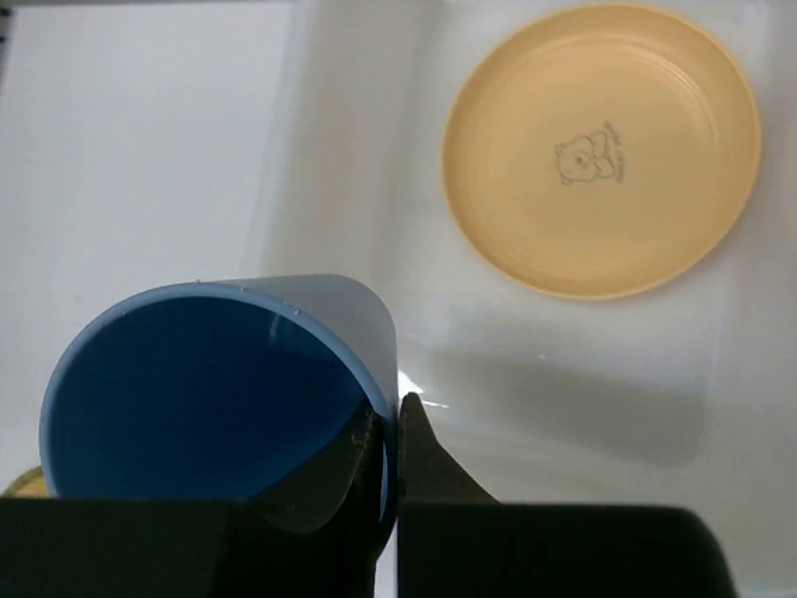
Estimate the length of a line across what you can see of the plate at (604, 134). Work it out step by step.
True size ≈ 20.3 cm
Edges: (442, 152), (759, 152)
Size in pixels = 759 − 442 = 317 px
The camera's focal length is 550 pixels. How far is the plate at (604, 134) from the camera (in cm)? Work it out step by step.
Distance from the camera = focal length × true size / size in pixels = 550 × 20.3 / 317 = 35.2 cm
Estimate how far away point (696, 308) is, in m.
0.359
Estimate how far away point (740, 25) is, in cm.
36.4
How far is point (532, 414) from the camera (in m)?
0.382
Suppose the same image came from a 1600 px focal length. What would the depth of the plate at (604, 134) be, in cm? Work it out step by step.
Distance from the camera = focal length × true size / size in pixels = 1600 × 20.3 / 317 = 102.5 cm
